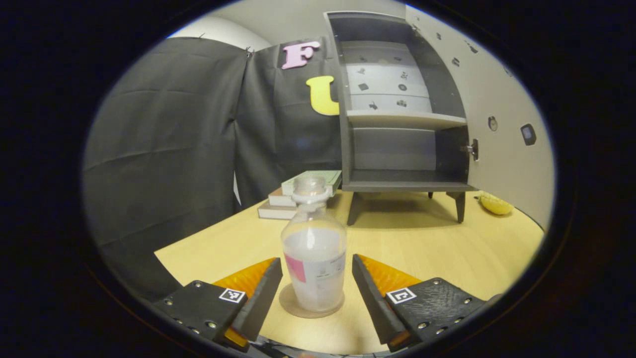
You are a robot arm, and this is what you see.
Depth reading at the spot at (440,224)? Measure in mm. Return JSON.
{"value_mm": 357}

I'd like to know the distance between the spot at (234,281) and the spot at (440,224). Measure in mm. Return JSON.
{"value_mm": 520}

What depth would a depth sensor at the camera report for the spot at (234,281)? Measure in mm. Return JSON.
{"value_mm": 87}

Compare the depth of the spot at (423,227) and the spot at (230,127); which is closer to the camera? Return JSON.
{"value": "spot at (423,227)"}

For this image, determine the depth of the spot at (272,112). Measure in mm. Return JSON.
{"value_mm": 911}

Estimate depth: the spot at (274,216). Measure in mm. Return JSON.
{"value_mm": 522}

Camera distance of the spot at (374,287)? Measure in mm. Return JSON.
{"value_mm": 82}

